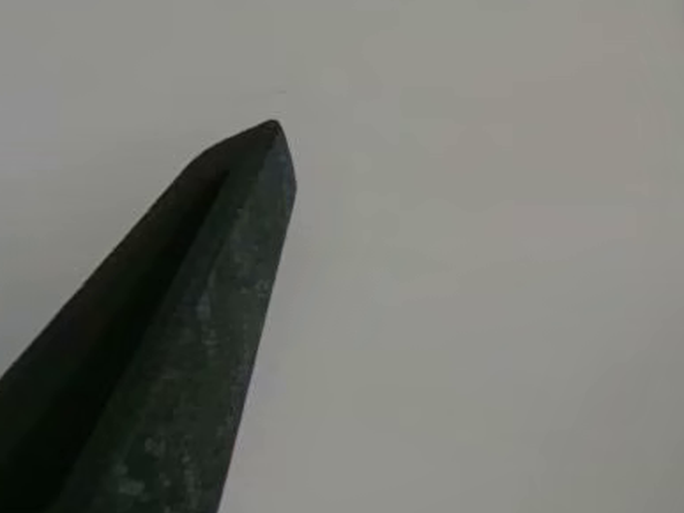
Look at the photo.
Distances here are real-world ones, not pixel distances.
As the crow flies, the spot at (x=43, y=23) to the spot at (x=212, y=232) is 23.6 cm.
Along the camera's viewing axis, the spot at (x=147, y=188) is 31.7 cm out.
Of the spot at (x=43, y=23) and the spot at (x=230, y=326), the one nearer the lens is the spot at (x=230, y=326).
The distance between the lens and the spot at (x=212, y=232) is 10.8 cm.
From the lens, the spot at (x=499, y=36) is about 32.5 cm away.
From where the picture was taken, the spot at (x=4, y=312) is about 31.2 cm away.
